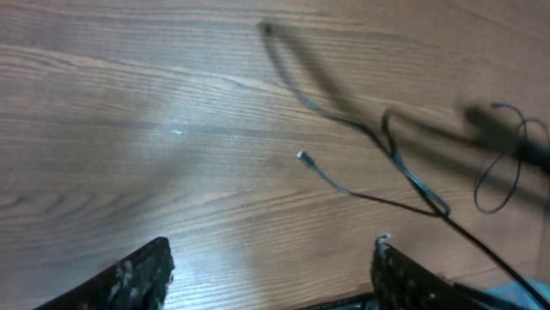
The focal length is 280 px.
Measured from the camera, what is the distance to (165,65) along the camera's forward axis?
0.35 meters

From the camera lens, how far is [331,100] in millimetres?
460

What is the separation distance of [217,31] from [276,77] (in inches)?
4.06

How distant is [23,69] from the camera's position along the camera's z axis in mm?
300

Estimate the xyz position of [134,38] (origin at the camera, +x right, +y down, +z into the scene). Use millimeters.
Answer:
(-173, -143, 338)

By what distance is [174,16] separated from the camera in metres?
0.35

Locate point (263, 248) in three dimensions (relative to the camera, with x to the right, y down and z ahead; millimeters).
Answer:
(-20, 146, 438)

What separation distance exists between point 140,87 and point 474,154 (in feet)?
2.25

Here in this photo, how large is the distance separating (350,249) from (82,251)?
412mm

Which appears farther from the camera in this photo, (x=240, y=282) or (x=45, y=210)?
(x=240, y=282)

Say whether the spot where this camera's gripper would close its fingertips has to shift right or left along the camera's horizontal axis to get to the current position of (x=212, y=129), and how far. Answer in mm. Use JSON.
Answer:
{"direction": "left", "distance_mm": 87}

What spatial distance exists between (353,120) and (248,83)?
0.20m

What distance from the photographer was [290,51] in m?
0.42

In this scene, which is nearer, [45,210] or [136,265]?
[136,265]

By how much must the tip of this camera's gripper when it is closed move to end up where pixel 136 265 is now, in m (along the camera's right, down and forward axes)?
(-0.035, -0.005, -0.023)

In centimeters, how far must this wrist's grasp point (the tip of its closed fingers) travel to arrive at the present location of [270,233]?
35.6

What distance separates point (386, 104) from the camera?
508 mm

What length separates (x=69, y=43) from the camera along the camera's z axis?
0.31 m

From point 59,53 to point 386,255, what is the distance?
38.5cm

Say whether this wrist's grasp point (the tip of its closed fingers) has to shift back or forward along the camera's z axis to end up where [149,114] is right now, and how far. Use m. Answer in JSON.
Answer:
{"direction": "forward", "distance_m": 0.259}

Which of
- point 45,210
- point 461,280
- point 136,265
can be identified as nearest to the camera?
point 136,265

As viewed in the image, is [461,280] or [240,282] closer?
[240,282]

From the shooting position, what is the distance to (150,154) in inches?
14.14

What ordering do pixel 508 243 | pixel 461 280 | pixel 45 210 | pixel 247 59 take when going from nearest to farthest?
pixel 45 210
pixel 247 59
pixel 461 280
pixel 508 243

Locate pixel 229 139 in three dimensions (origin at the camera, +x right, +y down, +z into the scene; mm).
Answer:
(-67, -23, 398)

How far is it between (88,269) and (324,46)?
0.45 metres

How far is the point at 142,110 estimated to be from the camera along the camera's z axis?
0.35 metres
